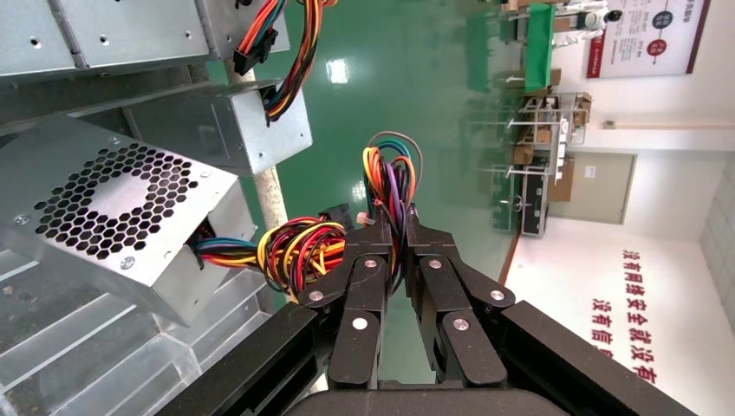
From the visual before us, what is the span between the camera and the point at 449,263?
115mm

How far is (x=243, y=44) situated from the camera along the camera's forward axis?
10.16 inches

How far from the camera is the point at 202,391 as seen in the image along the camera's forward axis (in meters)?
0.074

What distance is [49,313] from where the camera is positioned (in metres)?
0.329

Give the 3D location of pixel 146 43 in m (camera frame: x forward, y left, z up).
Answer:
(0.227, 0.135, 0.102)

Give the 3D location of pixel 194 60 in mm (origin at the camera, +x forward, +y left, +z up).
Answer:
(268, 125, 108)

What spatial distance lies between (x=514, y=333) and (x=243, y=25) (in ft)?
0.950

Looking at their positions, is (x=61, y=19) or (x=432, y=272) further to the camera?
(x=61, y=19)

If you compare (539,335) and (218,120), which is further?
(218,120)

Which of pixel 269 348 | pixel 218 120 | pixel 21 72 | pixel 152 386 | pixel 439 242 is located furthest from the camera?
pixel 152 386

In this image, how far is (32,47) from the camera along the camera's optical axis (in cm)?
18.4

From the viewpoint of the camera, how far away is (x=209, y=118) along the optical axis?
1.001 ft

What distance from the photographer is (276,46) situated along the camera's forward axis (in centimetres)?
31.4

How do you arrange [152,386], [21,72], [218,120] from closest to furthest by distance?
[21,72]
[218,120]
[152,386]

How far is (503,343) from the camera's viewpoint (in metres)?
0.097

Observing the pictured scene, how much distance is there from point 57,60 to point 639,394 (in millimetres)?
269

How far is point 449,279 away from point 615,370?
4.3 centimetres

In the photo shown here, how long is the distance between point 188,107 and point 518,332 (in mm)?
310

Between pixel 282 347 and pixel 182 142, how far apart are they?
30.5 cm

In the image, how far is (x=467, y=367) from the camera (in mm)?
77

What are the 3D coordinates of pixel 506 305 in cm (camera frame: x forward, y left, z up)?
(9.6, -3.5, -2.4)

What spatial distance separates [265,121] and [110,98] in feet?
0.500

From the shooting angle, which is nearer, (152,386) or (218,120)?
(218,120)
